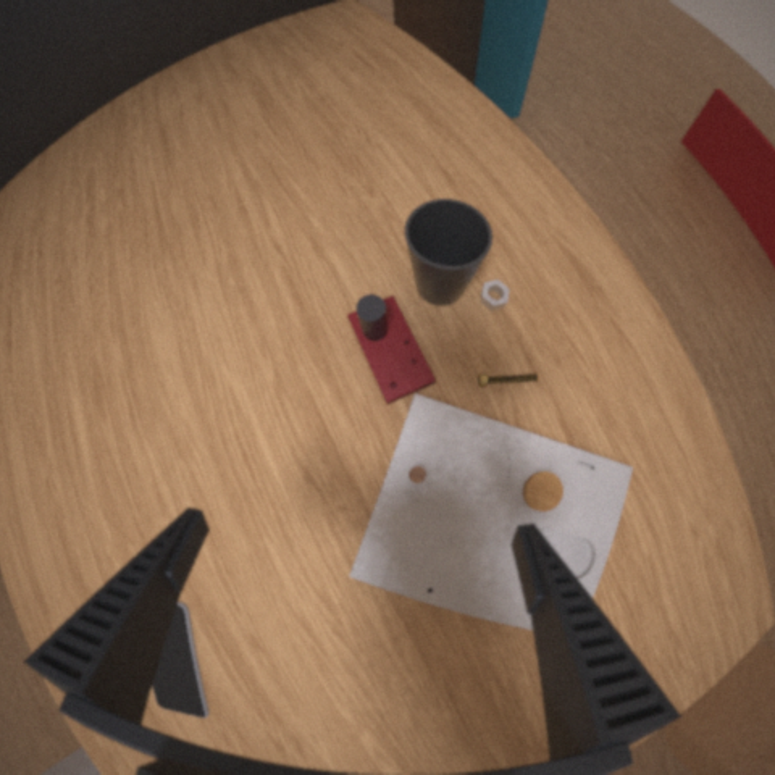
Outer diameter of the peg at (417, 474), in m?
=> 0.014
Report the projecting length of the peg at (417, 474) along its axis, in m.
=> 0.015
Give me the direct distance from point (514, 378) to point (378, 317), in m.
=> 0.139
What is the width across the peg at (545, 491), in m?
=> 0.034
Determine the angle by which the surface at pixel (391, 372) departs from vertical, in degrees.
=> 90
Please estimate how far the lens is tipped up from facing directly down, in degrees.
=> 13
